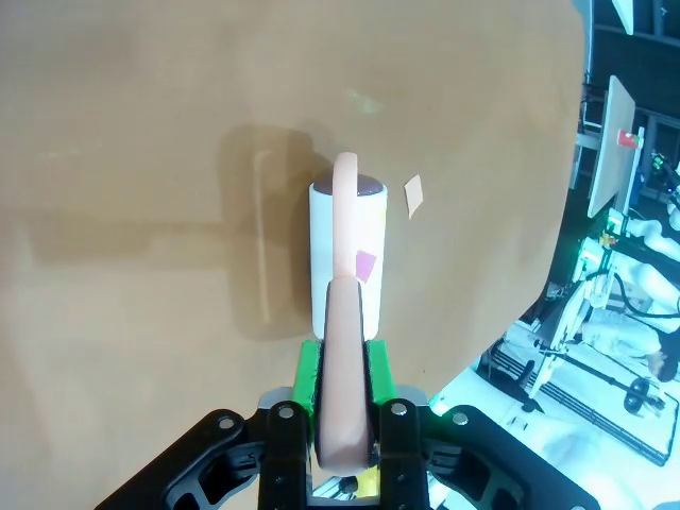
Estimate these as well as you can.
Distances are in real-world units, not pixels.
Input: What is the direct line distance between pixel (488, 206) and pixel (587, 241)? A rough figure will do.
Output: Approximately 140 cm
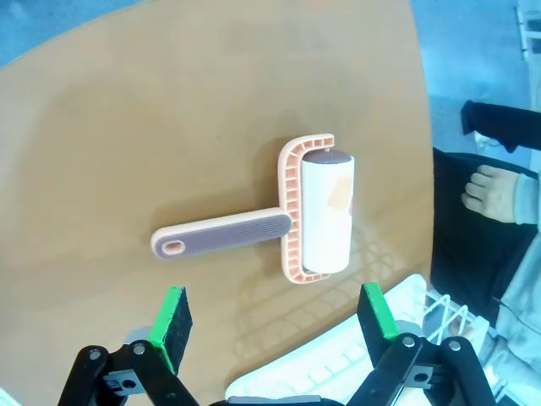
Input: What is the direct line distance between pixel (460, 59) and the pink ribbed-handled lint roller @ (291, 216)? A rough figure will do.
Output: Approximately 181 cm
